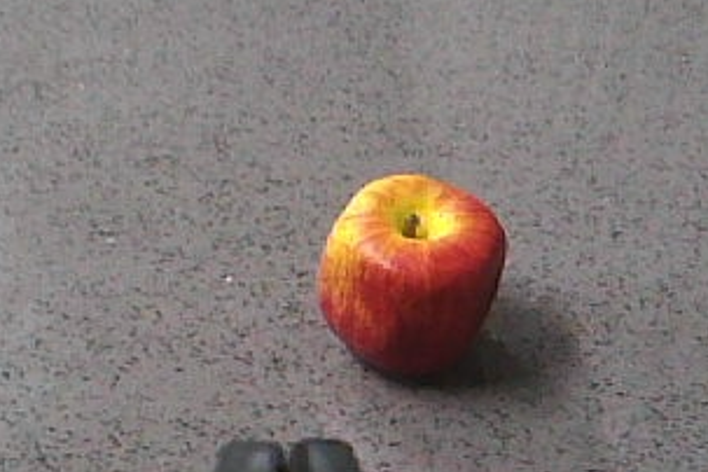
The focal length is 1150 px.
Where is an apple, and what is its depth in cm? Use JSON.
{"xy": [417, 248], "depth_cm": 41.6}
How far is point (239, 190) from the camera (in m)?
0.553
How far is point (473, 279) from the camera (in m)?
0.416
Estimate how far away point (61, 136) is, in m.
0.591
